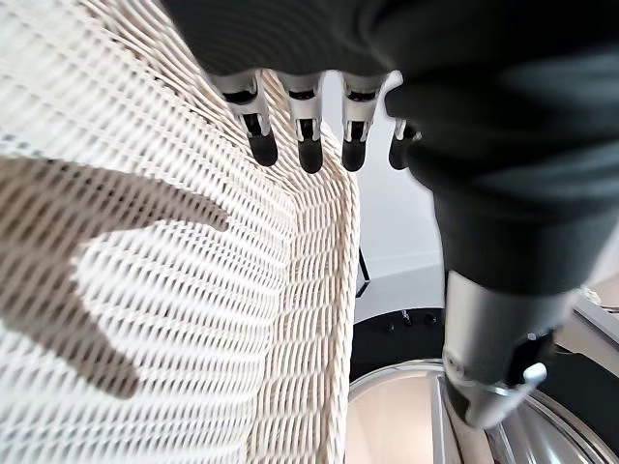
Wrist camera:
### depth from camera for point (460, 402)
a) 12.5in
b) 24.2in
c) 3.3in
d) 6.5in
c

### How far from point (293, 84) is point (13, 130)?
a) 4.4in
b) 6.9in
a

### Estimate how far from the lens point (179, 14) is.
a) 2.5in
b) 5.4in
a

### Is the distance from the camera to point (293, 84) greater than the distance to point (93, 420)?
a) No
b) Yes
a

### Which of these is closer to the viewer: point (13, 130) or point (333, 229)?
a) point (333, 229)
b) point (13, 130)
b

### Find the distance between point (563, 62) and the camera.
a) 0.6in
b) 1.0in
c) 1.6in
c

